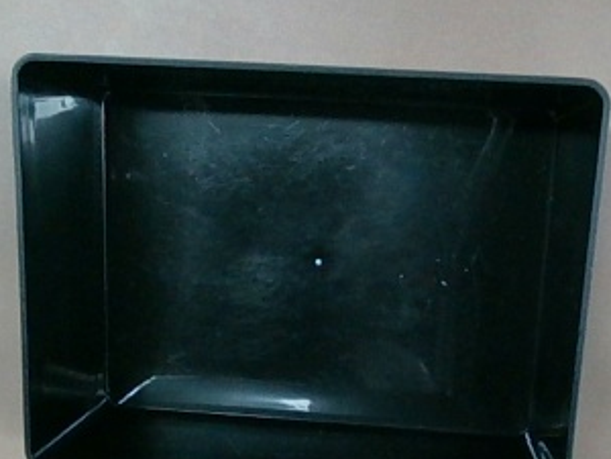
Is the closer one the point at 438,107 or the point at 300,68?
the point at 300,68

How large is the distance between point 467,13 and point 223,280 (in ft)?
0.786

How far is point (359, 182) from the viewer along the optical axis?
530mm

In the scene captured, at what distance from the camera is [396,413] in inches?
21.25

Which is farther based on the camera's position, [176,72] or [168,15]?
[168,15]

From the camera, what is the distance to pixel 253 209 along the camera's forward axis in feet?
1.784

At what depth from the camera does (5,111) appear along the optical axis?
1.860 feet

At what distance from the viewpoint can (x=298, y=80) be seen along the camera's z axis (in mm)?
470

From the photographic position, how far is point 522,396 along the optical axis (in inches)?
20.65

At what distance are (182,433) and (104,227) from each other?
15.2 centimetres

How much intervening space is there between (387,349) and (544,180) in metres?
0.155

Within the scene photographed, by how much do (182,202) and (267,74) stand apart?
134 millimetres

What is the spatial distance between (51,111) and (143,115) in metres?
0.069

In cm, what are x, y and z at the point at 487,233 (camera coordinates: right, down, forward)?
(12.2, 0.3, 52.0)

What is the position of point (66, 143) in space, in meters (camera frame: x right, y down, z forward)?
(-0.148, -0.052, 0.514)

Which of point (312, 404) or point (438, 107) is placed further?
point (312, 404)

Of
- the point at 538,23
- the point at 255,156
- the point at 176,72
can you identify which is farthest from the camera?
the point at 255,156

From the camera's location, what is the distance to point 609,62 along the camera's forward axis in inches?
19.68

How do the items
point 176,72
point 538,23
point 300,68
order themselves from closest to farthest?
point 300,68 → point 176,72 → point 538,23

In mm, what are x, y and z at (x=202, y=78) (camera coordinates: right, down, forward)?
(-60, -89, 491)

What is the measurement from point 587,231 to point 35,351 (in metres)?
0.329

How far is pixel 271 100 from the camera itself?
0.534 metres

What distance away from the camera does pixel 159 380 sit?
1.854 feet
